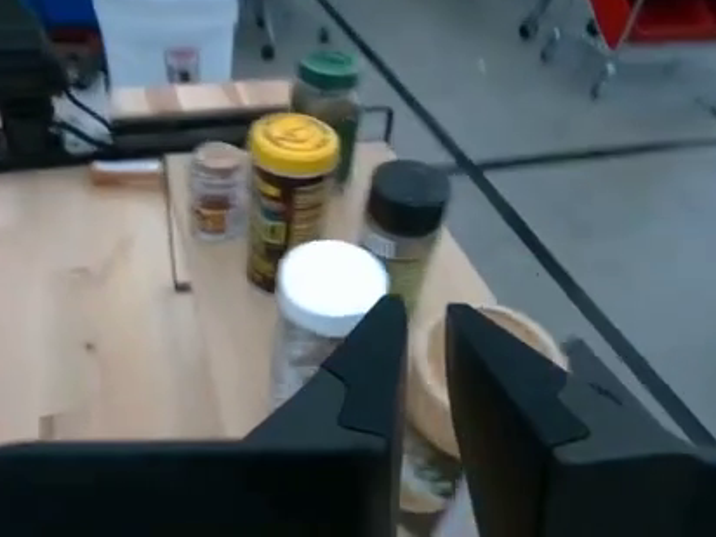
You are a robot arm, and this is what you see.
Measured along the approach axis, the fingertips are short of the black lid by 18.2 cm.
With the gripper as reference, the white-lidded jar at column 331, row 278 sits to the left.
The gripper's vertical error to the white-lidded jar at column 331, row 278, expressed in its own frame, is 4.6 cm down.
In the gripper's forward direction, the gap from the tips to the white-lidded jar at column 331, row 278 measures 11.5 cm.
